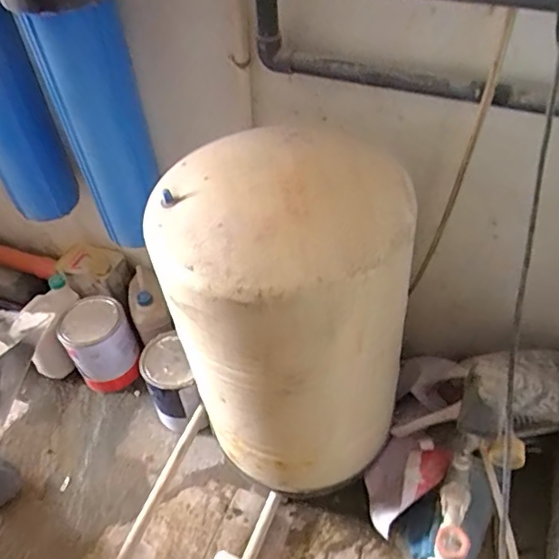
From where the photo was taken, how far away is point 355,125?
3.089ft

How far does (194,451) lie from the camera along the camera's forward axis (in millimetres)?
1362

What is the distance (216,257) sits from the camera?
2.123ft

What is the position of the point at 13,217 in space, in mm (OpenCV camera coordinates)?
(-879, -204, 1742)

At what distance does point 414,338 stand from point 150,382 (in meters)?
0.640

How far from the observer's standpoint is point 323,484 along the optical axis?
1049 millimetres

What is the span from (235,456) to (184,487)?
0.324 meters

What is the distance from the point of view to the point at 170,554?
1179 mm

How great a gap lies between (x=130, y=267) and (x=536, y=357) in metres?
1.090

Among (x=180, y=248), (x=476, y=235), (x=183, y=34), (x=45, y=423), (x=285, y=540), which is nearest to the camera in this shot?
(x=180, y=248)

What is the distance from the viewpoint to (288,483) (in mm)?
1032

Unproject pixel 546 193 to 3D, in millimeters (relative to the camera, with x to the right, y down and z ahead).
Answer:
(491, -159, 970)

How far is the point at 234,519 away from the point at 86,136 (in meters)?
0.898

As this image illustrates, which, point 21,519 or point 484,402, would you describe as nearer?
point 484,402

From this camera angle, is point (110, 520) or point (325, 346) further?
point (110, 520)

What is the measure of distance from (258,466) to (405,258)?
0.549 meters

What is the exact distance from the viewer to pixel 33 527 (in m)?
1.269

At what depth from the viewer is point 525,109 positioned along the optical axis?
30.60 inches

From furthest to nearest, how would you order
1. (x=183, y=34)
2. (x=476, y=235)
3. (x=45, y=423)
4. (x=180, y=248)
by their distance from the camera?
(x=45, y=423) → (x=476, y=235) → (x=183, y=34) → (x=180, y=248)

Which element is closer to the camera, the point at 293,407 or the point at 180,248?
the point at 180,248

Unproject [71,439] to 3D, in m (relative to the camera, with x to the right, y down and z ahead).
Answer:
(-0.566, 0.435, 1.440)

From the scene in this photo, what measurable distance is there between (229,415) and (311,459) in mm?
179

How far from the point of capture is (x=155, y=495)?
1149 mm
